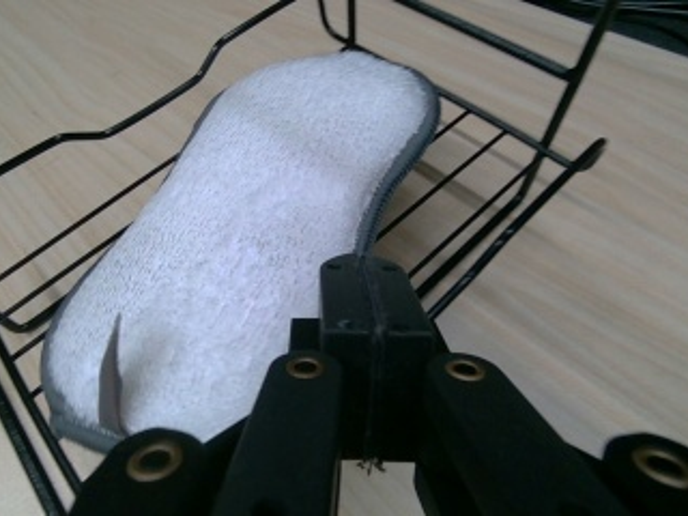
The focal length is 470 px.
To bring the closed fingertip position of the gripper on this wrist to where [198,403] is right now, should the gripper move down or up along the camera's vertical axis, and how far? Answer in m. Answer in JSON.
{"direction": "down", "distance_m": 0.025}

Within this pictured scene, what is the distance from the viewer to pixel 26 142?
24.8 centimetres

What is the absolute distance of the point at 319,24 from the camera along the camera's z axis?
0.292 metres

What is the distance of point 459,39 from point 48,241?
0.805ft

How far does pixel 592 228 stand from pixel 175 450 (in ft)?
0.634

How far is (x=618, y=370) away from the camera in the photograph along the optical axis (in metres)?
0.169

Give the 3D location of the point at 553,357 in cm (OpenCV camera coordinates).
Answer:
(7.4, 3.6, 17.2)

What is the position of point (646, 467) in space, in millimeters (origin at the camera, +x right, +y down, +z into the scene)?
(35, 24, 56)

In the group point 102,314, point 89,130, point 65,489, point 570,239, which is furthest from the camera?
point 89,130

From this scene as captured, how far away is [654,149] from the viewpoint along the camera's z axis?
222 millimetres

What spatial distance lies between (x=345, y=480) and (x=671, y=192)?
0.593 ft

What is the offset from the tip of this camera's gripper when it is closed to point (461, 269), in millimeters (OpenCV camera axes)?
(46, -2, 80)

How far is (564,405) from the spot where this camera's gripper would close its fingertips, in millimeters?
99

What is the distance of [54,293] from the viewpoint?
0.642ft

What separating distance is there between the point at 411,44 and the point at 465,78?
4.3cm

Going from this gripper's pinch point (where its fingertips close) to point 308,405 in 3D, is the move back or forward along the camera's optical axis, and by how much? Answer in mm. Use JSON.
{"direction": "back", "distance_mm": 51}

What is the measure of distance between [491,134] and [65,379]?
207 millimetres

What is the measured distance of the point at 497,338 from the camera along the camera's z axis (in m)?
0.177

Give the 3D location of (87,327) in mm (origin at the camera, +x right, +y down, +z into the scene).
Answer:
(-64, 17, 112)

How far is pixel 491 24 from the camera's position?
0.280 metres

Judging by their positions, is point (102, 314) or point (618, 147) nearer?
point (102, 314)

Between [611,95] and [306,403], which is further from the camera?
[611,95]

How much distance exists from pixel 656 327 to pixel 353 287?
0.141 metres

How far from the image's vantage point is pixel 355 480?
0.152m

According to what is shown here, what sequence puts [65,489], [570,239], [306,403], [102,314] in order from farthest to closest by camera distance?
[570,239] → [65,489] → [102,314] → [306,403]

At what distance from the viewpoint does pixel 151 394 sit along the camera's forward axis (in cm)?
10.3

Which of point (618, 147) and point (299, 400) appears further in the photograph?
point (618, 147)
